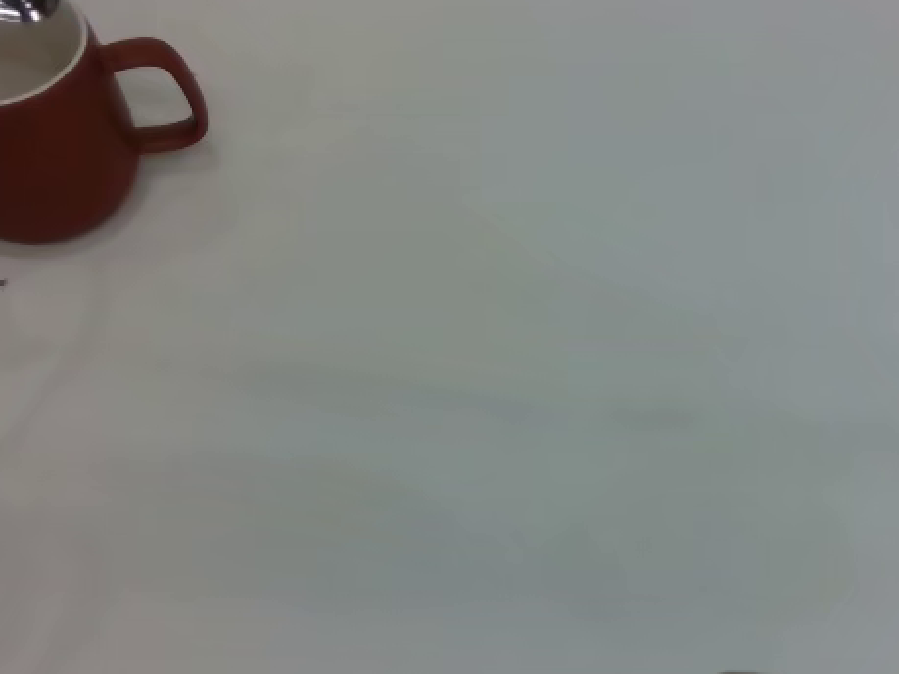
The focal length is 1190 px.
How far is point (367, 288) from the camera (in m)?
0.560
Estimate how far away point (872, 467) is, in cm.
52.8
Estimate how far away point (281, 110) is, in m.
0.612
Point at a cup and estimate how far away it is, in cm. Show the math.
Location: (40, 145)
Edge pixels: (74, 4), (74, 238)
Span in the image = 238 − 4 = 234 px
Real span ≈ 10.2 cm
Depth = focal length × real span / span in the image = 1190 × 10.2 / 234 = 51.9 cm
